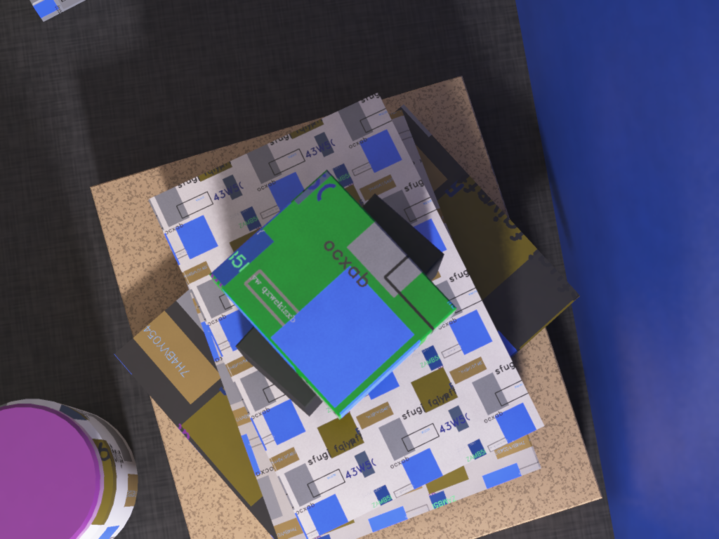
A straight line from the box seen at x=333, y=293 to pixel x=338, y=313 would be 1 cm long.
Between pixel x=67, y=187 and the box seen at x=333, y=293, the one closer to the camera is the box seen at x=333, y=293.
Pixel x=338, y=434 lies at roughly 71 cm from the camera.
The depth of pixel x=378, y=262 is 63 cm.
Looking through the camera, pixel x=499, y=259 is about 79 cm away.
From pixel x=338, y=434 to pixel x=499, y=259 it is 15 cm.
